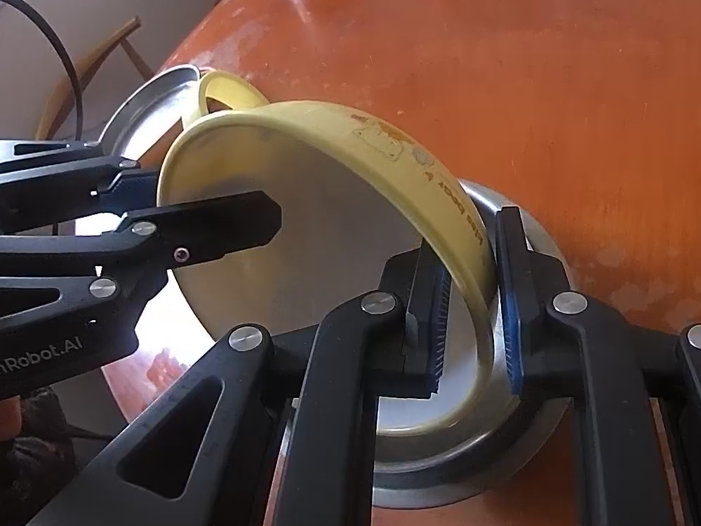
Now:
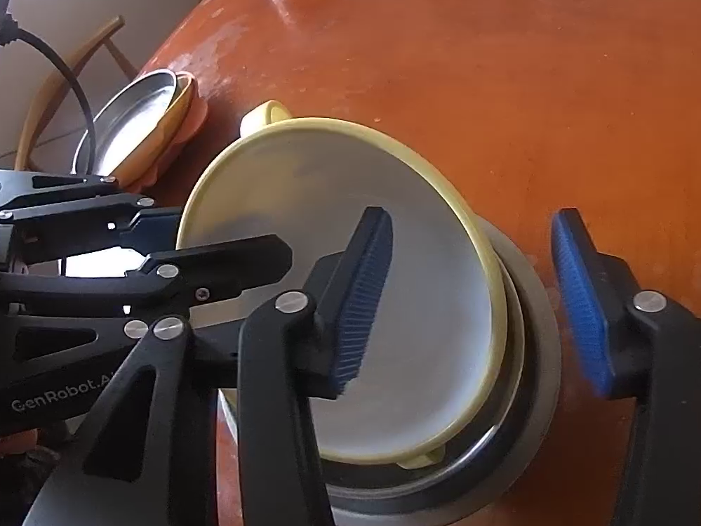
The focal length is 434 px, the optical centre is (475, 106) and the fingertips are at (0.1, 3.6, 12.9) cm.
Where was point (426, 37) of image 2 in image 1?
[445, 35]
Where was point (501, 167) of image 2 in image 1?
[521, 159]
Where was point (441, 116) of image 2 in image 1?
[461, 110]
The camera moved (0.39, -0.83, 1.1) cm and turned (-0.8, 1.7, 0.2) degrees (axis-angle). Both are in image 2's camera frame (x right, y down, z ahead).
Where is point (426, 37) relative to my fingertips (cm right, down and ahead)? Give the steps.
Same point in image 1: (445, 35)
Lens distortion: small
Corrected for the turn = (445, 35) rotated by (0.8, -1.7, -0.2) degrees = (432, 29)
Disparity in y = 29 - 37 = -8 px, too small to triangulate
Estimated depth ~ 33.3 cm
Right of the camera = (x - centre x) * depth / focal length = (426 - 475) * 33.3 / 434 = -3.8 cm
Down from the camera = (y - centre y) * depth / focal length = (37 - 106) * 33.3 / 434 = -5.3 cm
Offset = (right, down, depth) - fingertips = (-3.8, -5.3, 33.3) - (0.1, 3.6, 12.9) = (-3.9, -8.9, 20.4) cm
Would closing now pinch that exact spot? no
